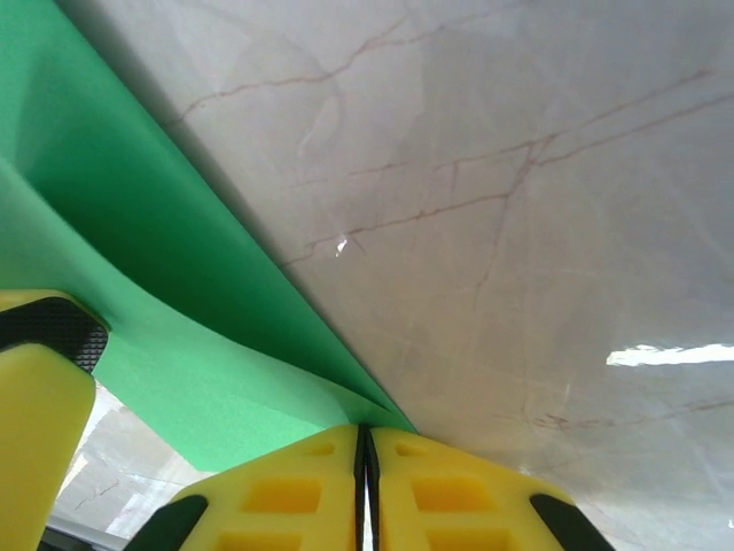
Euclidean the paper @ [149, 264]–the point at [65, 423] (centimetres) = 3
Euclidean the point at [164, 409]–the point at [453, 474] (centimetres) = 9
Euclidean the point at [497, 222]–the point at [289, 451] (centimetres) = 5
